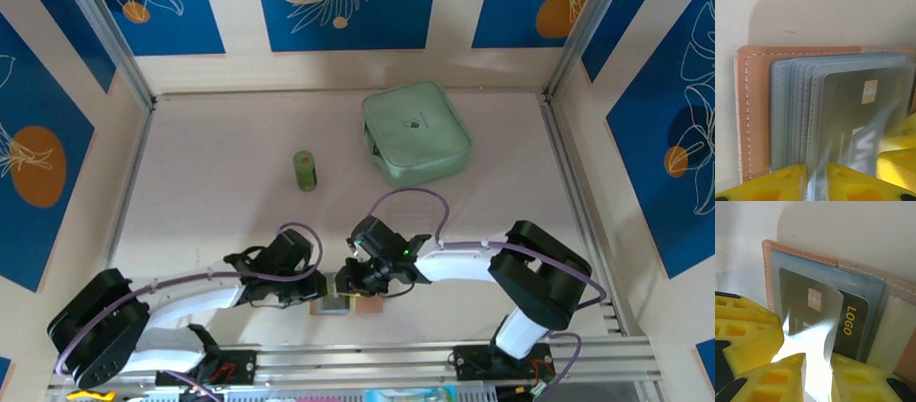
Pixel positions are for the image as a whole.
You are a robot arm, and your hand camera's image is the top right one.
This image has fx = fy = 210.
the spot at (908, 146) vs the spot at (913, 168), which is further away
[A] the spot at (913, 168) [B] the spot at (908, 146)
[B] the spot at (908, 146)
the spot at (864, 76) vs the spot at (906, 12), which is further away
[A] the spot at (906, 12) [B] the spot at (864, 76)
[A] the spot at (906, 12)
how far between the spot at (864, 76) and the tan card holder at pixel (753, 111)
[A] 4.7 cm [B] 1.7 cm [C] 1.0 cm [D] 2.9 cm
[A] 4.7 cm
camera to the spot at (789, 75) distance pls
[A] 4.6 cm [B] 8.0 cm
[B] 8.0 cm
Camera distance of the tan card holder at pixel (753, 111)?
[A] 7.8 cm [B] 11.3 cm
[A] 7.8 cm
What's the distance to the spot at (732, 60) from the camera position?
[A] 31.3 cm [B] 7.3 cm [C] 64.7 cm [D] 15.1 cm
[B] 7.3 cm
